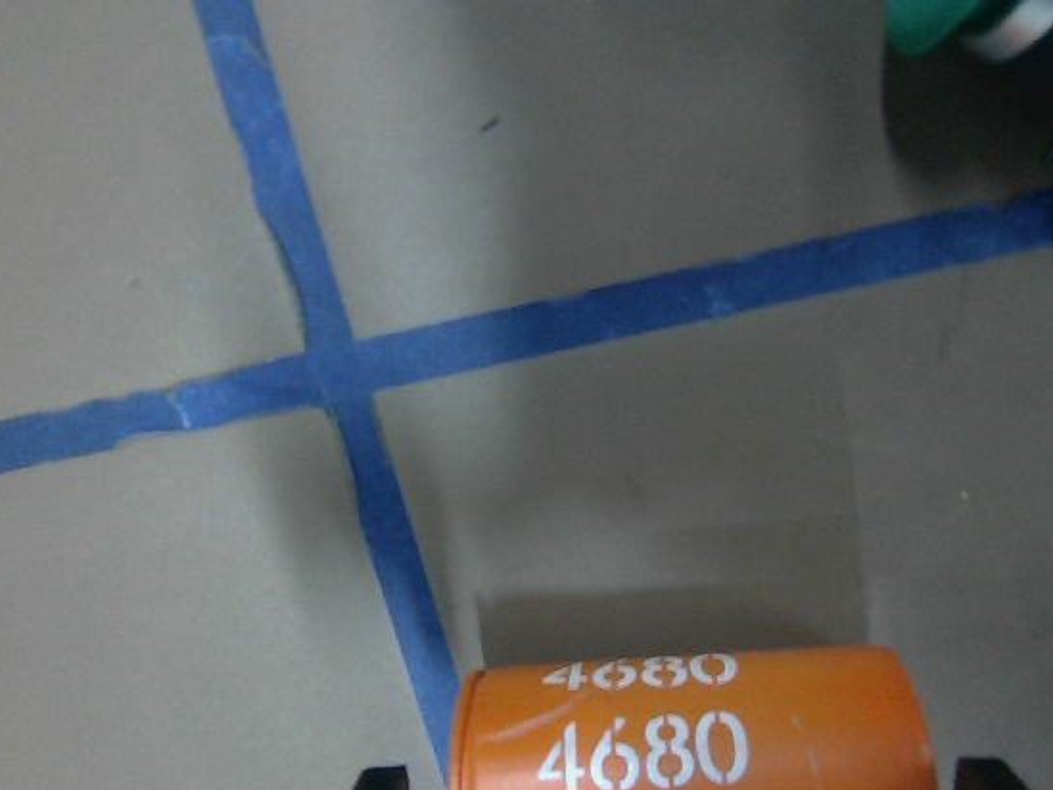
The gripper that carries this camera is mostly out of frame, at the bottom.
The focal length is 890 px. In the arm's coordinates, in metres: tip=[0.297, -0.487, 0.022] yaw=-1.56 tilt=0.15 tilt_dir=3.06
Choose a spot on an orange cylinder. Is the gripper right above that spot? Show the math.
Orange cylinder: at (750, 785)
Where the gripper would land: (674, 782)
Error right in the picture ≈ 0.011 m
Error up in the picture ≈ 0.010 m
Picture right, in the arm's axes = (cos(yaw), sin(yaw)) = (cos(-1.56), sin(-1.56)) = (0.011, -1.000)
Picture up, in the arm's axes = (-sin(yaw), cos(yaw)) = (1.000, 0.011)
Move = error right × picture right + error up × picture up = 0.011 × (0.011, -1.000) + 0.010 × (1.000, 0.011) = (0.010, -0.011) m
Goal = tip + move = (0.297, -0.487) + (0.010, -0.011) = (0.307, -0.498) m
Length of the move = √(0.010² + (-0.011)²) = 0.015 m
Lined up (within 0.02 m)? 0.015 < 0.02, so yes
